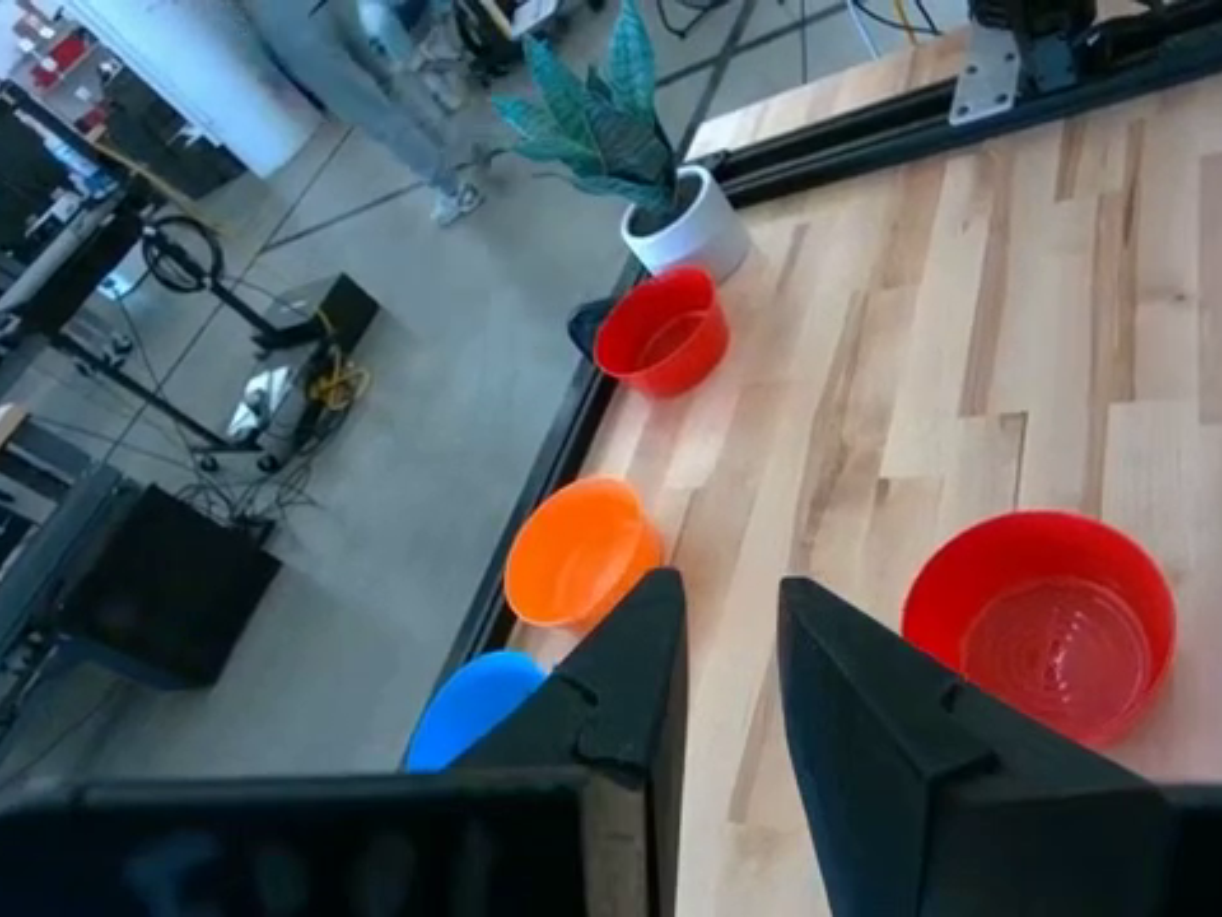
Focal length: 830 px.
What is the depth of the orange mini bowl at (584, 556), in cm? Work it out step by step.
Actual span ≈ 11.7 cm
Edge pixels: (516, 614), (636, 499)
Span in the image = √((636 - 516)² + (614 - 499)²) = 166 px
Distance from the camera = focal length × actual span / span in the image = 830 × 11.7 / 166 = 58.5 cm
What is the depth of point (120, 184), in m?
3.015
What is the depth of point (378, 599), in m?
2.387
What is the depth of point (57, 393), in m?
4.334
